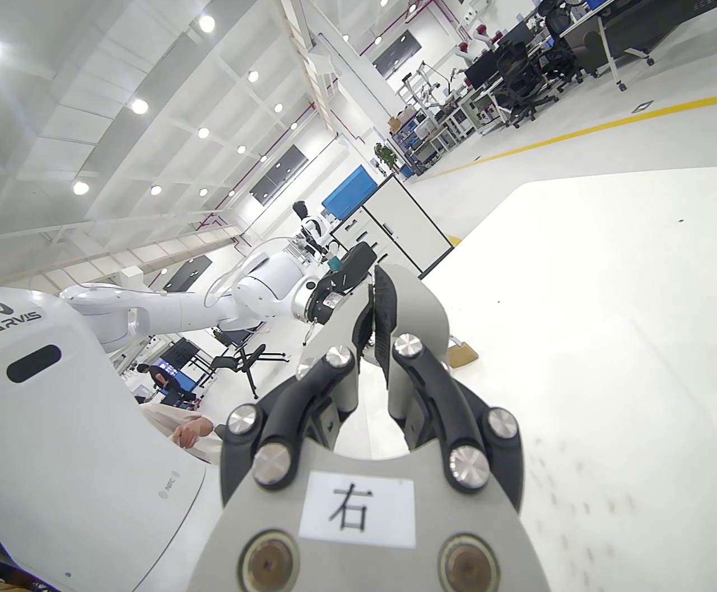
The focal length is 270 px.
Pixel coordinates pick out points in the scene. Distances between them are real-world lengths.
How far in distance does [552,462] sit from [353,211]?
2033mm

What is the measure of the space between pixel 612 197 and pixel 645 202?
0.059m

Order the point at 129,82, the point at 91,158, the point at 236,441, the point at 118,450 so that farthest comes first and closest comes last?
the point at 91,158 > the point at 129,82 > the point at 118,450 > the point at 236,441

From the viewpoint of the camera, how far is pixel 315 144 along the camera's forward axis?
6001 mm

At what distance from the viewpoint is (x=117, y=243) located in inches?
179.26

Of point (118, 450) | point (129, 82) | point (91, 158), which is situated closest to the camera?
point (118, 450)

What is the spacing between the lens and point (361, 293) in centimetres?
12.7

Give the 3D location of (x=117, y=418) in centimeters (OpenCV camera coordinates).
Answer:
(-33.9, 18.4, 34.6)

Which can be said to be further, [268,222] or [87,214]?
[268,222]

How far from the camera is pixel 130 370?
13.663 feet

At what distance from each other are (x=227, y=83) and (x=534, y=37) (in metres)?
4.522

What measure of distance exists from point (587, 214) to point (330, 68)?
571.8 cm

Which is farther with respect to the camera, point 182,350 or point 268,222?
point 268,222

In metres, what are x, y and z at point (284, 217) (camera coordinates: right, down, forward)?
(-1.714, -1.517, 5.979)

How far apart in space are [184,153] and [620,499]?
580.8 centimetres

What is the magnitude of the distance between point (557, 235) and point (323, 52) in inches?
229.70

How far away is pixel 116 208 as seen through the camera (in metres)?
4.068

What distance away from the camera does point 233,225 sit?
6.115 meters

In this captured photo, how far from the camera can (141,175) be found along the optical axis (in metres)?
3.994

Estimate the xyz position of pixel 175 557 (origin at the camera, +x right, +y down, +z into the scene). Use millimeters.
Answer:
(-227, 330, 291)

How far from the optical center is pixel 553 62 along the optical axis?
3.335 meters

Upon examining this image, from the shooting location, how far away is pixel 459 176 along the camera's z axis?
416.3cm

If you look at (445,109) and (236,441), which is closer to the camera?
(236,441)
